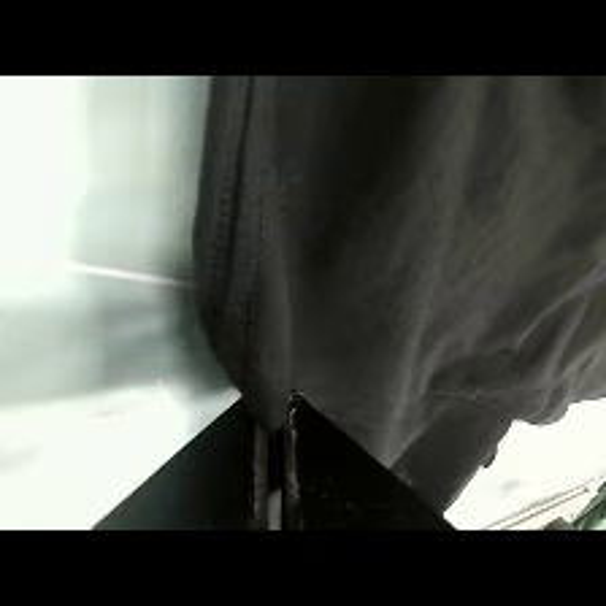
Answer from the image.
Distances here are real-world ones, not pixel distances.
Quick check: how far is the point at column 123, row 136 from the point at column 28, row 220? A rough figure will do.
2 cm
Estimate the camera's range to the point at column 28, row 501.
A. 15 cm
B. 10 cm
A
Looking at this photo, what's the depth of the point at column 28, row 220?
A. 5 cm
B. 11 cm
B
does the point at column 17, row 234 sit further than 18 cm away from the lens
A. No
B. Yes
A
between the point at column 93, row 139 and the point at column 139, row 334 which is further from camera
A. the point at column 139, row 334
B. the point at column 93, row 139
A
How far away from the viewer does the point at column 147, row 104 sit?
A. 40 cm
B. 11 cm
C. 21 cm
B
